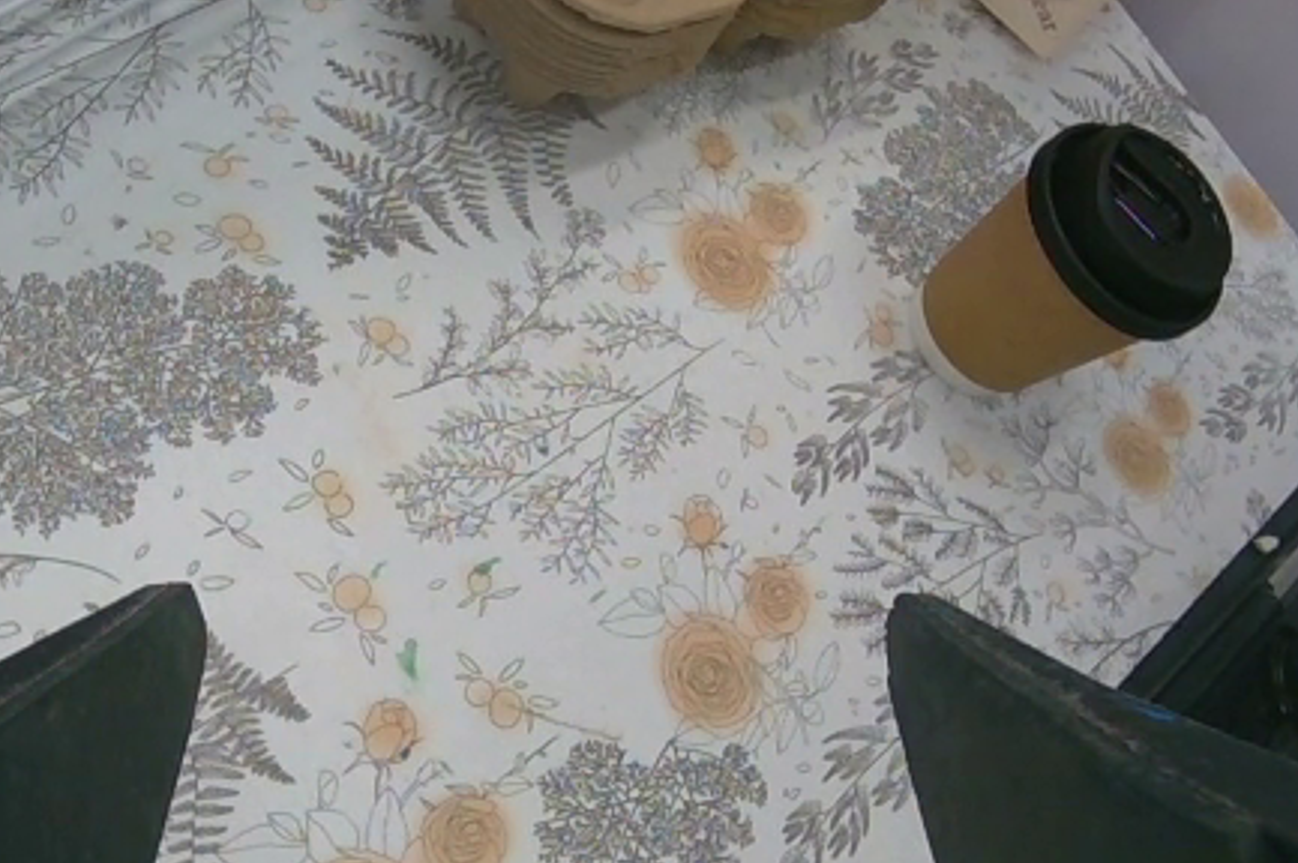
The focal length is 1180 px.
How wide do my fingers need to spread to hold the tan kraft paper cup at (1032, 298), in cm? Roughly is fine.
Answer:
7 cm
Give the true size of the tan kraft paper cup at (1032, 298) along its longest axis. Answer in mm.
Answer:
117 mm
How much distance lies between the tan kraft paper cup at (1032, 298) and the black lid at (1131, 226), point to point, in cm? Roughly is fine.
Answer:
4 cm
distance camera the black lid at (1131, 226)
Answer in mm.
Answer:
417 mm
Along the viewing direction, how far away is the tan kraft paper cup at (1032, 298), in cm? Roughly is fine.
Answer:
44 cm
